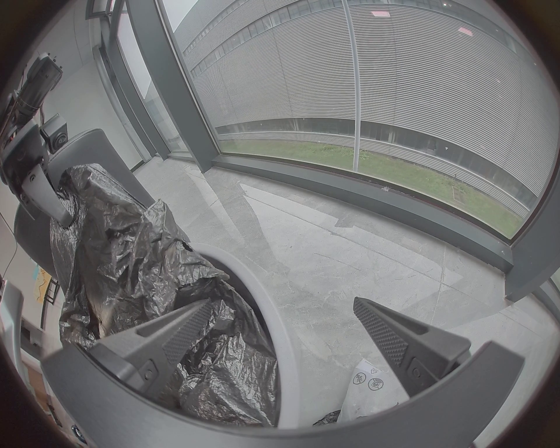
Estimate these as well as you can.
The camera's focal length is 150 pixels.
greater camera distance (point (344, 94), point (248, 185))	point (248, 185)
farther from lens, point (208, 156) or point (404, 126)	point (208, 156)
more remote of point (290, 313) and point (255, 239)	point (255, 239)
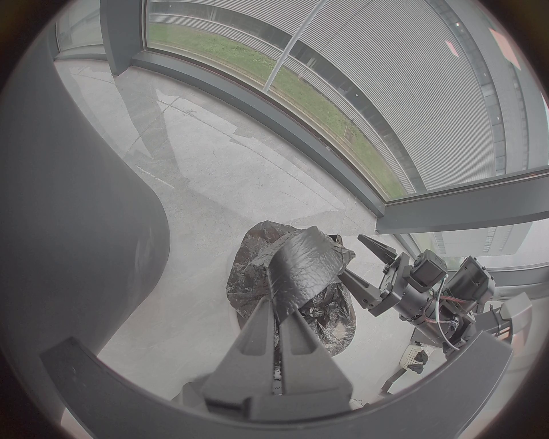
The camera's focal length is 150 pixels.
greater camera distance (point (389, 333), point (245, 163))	point (389, 333)
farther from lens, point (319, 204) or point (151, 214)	point (319, 204)
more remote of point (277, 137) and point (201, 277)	point (277, 137)
